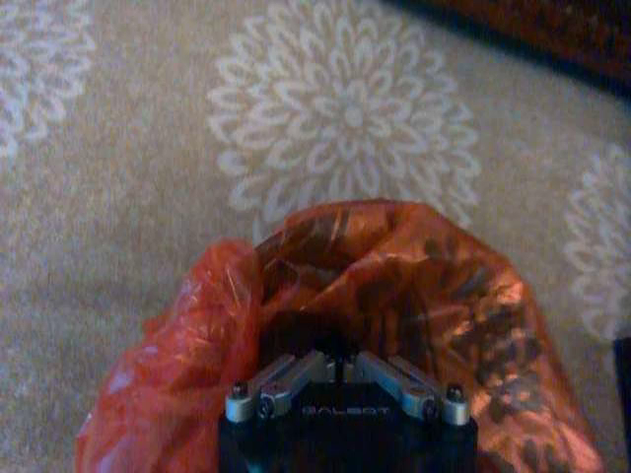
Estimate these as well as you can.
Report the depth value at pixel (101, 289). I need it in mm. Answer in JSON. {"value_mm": 378}
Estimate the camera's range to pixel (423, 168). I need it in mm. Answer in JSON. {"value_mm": 519}
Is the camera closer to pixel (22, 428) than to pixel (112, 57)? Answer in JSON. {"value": true}
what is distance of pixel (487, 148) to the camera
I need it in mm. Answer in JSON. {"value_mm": 558}
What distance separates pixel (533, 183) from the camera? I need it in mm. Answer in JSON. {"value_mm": 553}
